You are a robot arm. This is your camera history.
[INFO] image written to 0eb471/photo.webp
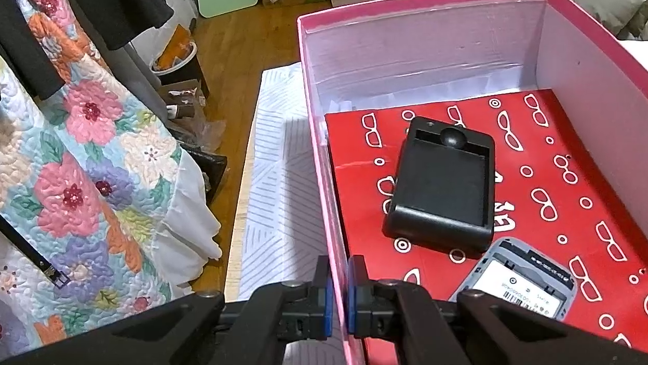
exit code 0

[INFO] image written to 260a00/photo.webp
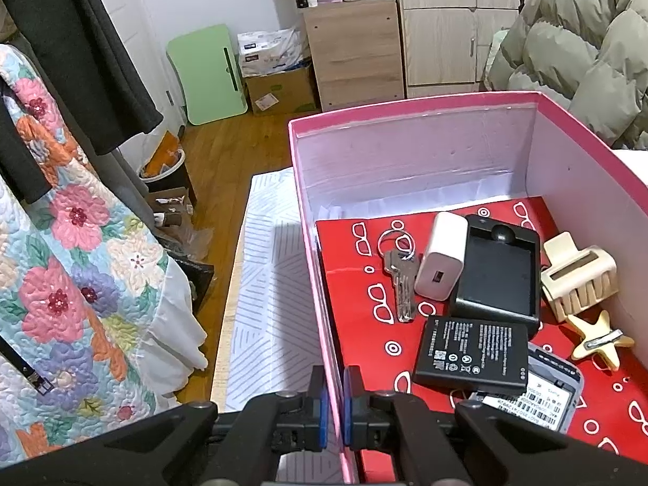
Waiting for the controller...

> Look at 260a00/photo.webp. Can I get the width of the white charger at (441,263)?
2.4 cm
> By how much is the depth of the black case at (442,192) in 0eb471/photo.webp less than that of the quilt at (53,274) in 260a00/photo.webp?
35.1 cm
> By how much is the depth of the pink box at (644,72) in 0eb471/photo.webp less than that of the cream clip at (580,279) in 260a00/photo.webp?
4.5 cm
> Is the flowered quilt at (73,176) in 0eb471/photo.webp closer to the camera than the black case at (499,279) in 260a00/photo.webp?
no
